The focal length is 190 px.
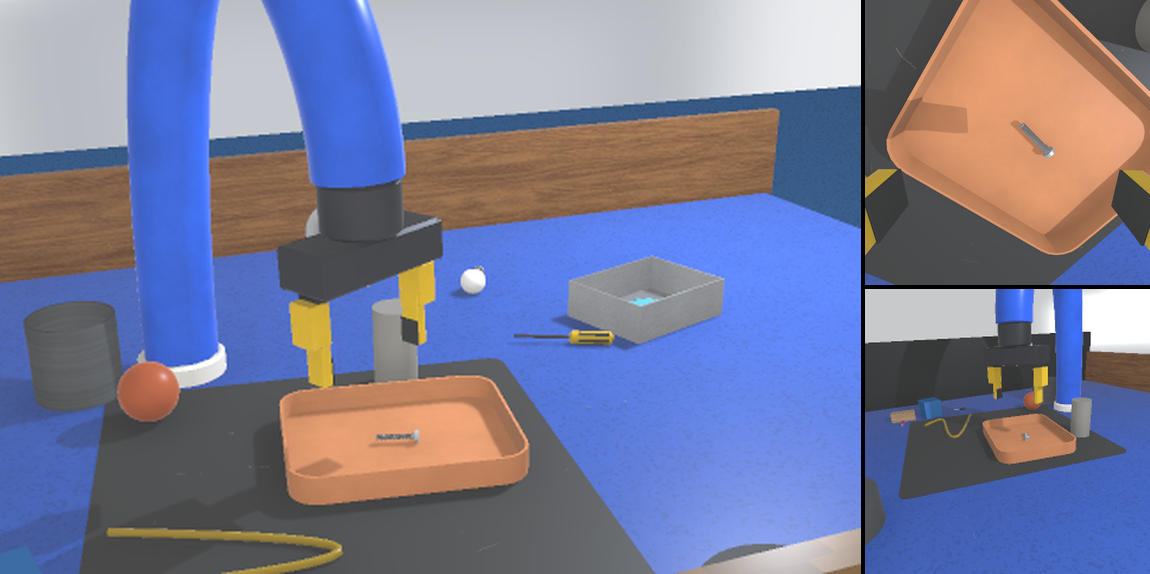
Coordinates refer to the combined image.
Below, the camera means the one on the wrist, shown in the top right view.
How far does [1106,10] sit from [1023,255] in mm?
257

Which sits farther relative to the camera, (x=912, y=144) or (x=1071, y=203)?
(x=1071, y=203)

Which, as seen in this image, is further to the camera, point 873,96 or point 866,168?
point 866,168

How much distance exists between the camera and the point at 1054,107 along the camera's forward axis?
0.164 meters

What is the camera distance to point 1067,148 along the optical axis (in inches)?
6.98

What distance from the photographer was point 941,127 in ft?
0.556

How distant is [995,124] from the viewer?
16.9cm

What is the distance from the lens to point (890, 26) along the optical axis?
14.4cm

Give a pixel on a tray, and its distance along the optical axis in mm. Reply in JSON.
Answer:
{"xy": [1037, 88], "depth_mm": 158}

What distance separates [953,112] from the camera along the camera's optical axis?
164 mm

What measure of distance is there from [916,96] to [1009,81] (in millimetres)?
73

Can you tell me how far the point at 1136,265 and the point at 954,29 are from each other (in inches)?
12.73

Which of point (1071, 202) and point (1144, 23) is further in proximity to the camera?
point (1071, 202)

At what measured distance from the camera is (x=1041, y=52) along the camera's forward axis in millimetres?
148

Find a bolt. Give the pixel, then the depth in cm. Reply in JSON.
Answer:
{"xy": [1036, 139], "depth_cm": 16.6}

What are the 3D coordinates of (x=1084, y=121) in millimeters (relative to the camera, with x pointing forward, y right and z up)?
(168, 68, 19)

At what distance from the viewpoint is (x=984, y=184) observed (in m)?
0.191

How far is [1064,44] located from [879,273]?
1.086 ft

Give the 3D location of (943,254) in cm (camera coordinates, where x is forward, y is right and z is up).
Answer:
(23.0, -7.7, -13.6)
